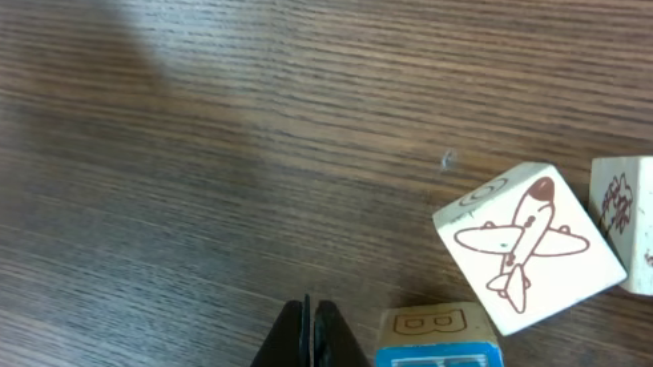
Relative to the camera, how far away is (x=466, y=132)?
131mm

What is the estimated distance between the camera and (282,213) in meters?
0.145

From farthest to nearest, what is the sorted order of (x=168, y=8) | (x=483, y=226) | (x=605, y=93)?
(x=168, y=8)
(x=605, y=93)
(x=483, y=226)

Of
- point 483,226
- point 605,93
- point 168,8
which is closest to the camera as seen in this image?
point 483,226

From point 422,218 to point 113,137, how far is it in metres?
0.115

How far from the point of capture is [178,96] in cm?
15.1

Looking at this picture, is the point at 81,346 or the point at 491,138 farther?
the point at 81,346

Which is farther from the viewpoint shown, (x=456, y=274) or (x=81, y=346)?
(x=81, y=346)

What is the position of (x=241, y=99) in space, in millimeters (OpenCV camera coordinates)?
(-29, -29, 146)

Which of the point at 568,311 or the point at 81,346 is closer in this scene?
the point at 568,311

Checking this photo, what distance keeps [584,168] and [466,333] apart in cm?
5.8

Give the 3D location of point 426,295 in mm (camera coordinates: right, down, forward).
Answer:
(31, 34, 136)

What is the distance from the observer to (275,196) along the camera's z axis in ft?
0.475

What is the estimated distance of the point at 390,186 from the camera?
13.6cm

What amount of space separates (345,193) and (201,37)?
7.5 centimetres

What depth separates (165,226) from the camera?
155 mm

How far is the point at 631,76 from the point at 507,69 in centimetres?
3.2

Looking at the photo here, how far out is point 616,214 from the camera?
4.13 inches

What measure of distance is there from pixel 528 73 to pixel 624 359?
8.4 centimetres

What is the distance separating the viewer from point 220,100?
0.148m

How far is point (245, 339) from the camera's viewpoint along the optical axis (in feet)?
0.491

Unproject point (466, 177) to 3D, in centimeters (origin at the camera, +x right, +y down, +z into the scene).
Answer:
(4.2, -0.2, 13.1)

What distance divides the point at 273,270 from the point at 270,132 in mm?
47
